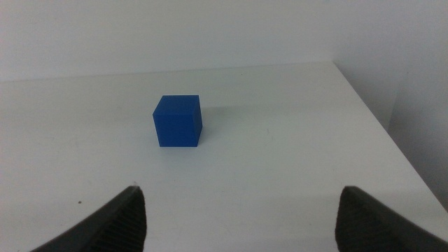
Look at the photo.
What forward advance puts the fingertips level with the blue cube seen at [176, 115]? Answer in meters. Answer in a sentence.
Looking down the gripper's axis, the fingertips are behind the blue cube seen at [176, 115] by 0.26 meters.
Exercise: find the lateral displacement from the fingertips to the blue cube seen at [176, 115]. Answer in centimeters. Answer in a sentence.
Measured left/right from the fingertips, the blue cube seen at [176, 115] sits 6 centimeters to the left.
